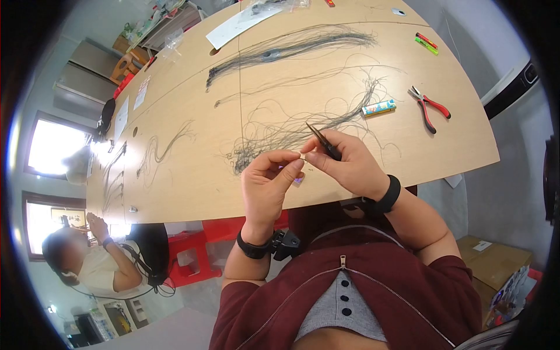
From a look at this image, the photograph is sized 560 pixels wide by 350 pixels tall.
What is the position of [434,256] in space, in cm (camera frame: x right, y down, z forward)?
(24.1, 12.3, 19.3)

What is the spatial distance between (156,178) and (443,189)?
4.257 feet

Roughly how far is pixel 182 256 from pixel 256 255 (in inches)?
53.43

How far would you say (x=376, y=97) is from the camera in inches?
12.70

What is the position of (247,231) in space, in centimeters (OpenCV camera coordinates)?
(-5.6, 7.5, 25.2)

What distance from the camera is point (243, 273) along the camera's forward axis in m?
0.30

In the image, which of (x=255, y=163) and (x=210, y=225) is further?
(x=210, y=225)

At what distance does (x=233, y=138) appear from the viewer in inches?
15.58

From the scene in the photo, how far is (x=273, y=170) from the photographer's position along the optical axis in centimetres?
25.6

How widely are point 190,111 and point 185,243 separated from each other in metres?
0.96

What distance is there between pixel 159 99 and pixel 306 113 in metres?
0.60

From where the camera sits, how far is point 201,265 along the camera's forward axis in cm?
99.6

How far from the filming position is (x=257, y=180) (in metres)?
0.22

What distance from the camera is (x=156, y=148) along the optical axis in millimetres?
485

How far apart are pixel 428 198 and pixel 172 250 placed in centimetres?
168.1

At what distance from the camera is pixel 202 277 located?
924 mm

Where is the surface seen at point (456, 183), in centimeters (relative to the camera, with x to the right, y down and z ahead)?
(95.5, 1.5, 65.5)

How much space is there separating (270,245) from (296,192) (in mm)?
117

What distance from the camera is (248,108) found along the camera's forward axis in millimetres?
397
